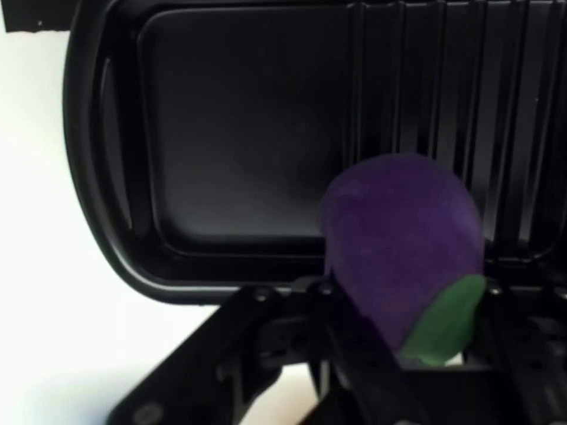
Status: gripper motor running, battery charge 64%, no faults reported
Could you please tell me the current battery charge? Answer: 64%
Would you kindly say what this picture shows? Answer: A black gripper is at a purple toy eggplant with a green top, over the edge of a black ribbed tray.
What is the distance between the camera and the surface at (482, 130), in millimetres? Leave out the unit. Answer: 202
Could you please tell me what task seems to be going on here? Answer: Picking or placing a toy eggplant
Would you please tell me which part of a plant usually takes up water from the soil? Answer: The roots usually take up water from the soil.
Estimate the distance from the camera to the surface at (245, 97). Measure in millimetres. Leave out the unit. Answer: 211
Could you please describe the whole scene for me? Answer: A black tray with rounded corners and ribs on one side lies on a white surface. In front of it, a purple toy eggplant with a green top is at the dark fingers of a gripper. The view looks down from close by.
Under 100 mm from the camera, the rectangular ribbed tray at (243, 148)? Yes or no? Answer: no
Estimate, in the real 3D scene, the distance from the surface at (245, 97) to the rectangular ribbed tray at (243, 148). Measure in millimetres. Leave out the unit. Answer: 25
